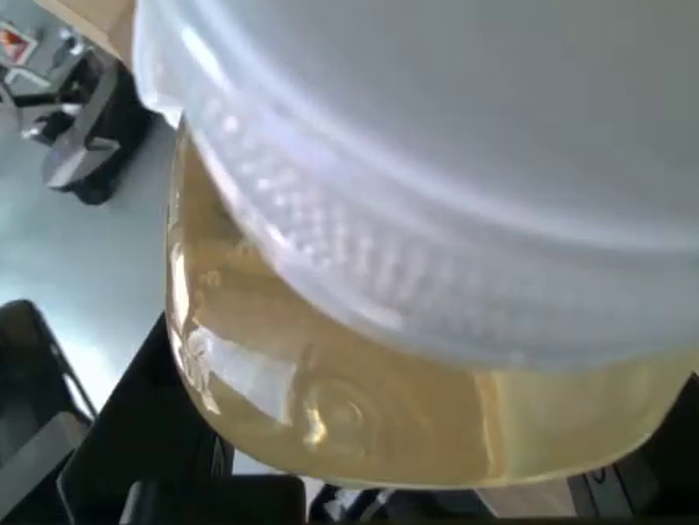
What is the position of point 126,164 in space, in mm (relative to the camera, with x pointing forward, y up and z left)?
(2034, 395, 896)

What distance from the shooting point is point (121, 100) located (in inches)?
75.00

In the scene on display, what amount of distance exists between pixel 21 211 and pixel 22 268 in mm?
379

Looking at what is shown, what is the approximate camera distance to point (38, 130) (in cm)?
203.3

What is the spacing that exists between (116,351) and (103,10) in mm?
1248

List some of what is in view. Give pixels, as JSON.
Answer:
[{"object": "bottle", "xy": [462, 351]}]

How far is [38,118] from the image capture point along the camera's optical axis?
1973 mm

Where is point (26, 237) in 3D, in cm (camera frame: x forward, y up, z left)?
(238.5, 12.1, 153.2)

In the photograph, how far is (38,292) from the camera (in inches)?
84.90

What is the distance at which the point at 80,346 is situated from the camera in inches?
73.49

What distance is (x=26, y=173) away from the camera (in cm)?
262.5

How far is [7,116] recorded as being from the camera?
184.0 centimetres

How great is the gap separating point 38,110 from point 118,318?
0.889m

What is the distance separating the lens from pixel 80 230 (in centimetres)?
214.1
